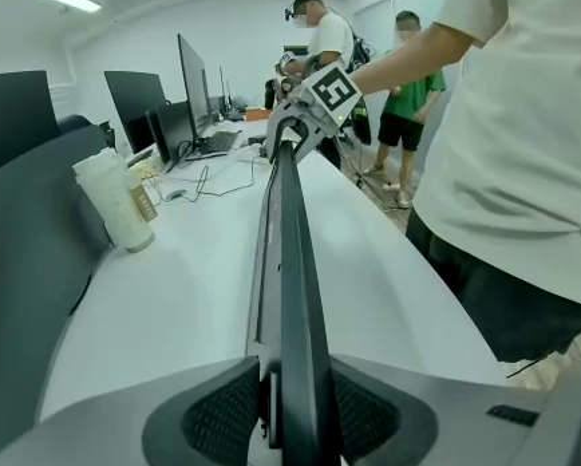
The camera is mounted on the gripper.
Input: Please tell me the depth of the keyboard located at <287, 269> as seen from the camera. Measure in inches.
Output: Depth: 5.0 inches.
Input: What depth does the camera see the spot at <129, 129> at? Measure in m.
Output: I'd say 0.668 meters.
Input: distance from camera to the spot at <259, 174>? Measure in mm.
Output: About 594 millimeters from the camera.
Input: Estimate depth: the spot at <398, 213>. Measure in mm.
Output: The spot at <398, 213> sits about 1969 millimeters away.
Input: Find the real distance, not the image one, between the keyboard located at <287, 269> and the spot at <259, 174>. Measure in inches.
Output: I'd say 20.2 inches.
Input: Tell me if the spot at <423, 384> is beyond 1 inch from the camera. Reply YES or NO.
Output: YES
